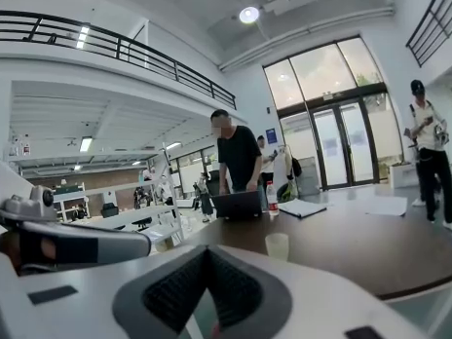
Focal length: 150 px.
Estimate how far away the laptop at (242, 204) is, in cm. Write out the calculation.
Actual size: about 27.8 cm
Opposite edges: (216, 208), (260, 203)
Size in pixels = sqrt((260 - 216)^2 + (208 - 203)^2) = 44 px
Depth = focal length * actual size / size in pixels = 150 * 27.8 / 44 = 94.8 cm
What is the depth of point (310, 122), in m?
3.44
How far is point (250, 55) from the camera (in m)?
3.63
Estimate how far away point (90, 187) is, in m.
4.73
